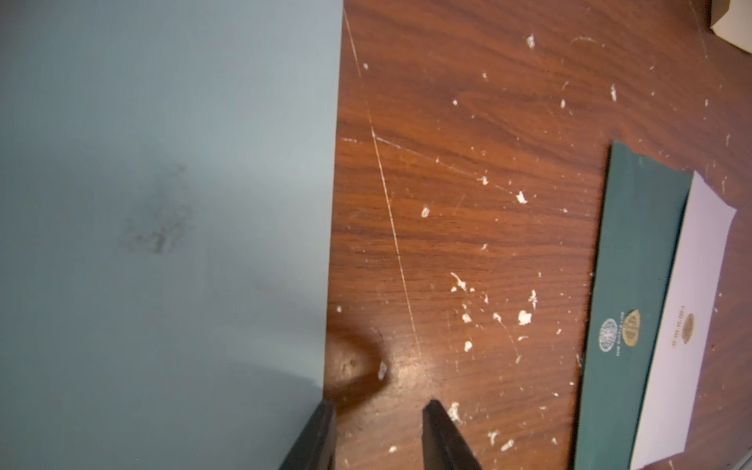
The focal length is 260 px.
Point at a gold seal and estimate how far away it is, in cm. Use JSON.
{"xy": [630, 328], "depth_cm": 18.2}
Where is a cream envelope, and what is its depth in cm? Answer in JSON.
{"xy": [685, 322], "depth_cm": 21.7}
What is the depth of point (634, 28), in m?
0.151
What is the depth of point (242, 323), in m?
0.078
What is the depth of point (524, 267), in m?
0.132
